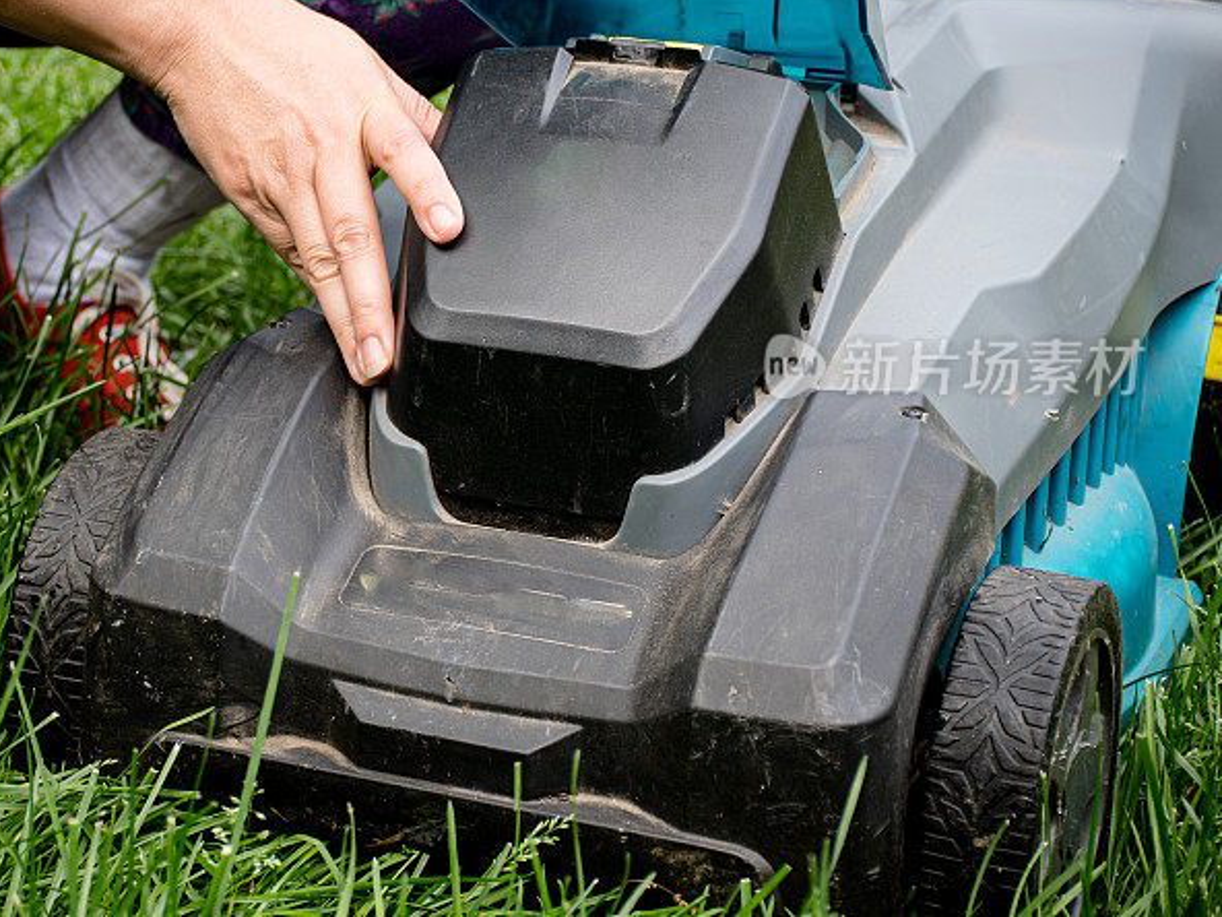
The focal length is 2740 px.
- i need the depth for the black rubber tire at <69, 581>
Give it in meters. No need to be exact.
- 1.1 metres
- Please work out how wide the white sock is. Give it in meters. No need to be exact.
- 0.1 metres
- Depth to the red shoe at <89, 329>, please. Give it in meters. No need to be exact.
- 1.5 metres
